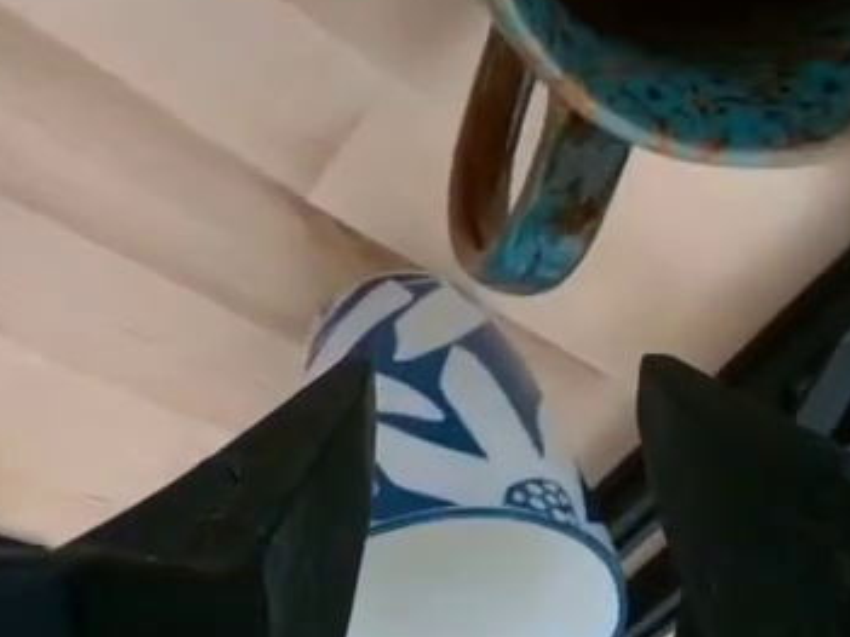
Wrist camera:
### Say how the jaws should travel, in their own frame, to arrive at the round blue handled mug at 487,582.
left: 0.2 cm; down: 6.2 cm; forward: 2.9 cm

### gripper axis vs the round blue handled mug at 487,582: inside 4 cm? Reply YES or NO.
NO

